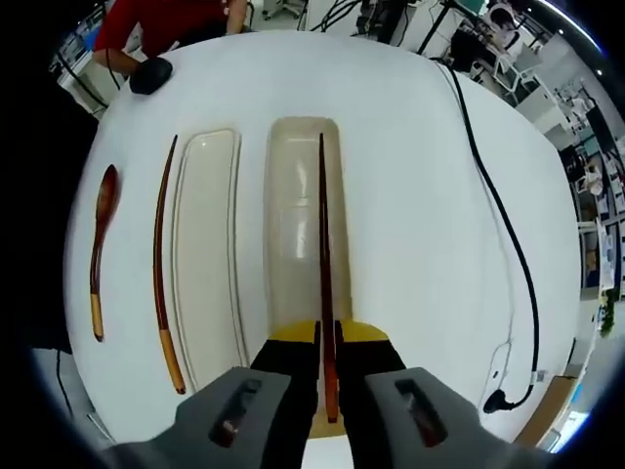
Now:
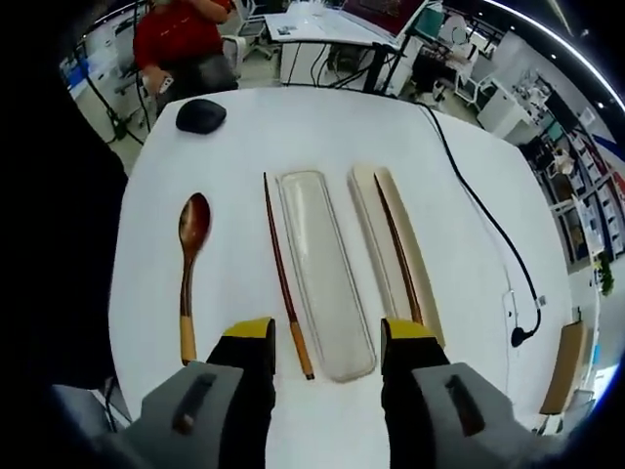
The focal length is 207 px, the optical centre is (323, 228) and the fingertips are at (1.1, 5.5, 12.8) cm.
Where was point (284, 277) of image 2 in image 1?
[160, 267]
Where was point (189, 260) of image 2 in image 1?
[100, 233]
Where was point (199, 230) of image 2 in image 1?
[107, 202]
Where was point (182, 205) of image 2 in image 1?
[102, 177]
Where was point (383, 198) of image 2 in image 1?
[322, 166]
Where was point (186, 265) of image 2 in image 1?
[96, 239]
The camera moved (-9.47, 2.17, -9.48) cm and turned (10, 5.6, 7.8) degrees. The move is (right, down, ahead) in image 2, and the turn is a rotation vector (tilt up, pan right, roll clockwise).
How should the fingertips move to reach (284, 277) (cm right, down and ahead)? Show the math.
In image 1: (160, 267)
Lens distortion: too large to triangulate
Depth by eye ≈ 19.7 cm
Right of the camera ≈ -3.8 cm
Down from the camera ≈ 4.8 cm
From the fingertips = (right, down, depth) - fingertips = (-3.8, 4.8, 19.7) - (1.1, 5.5, 12.8) = (-4.9, -0.7, 6.9) cm
Would the fingertips close on that exact spot? no
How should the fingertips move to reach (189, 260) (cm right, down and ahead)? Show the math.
In image 1: (100, 233)
Lens distortion: too large to triangulate
Depth by eye ≈ 18.0 cm
Right of the camera ≈ -13.8 cm
Down from the camera ≈ 3.3 cm
From the fingertips = (right, down, depth) - fingertips = (-13.8, 3.3, 18.0) - (1.1, 5.5, 12.8) = (-14.9, -2.2, 5.2) cm
Would the fingertips close on that exact spot? no
